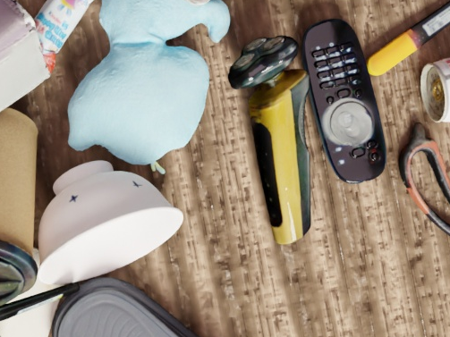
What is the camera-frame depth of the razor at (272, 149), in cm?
66.1
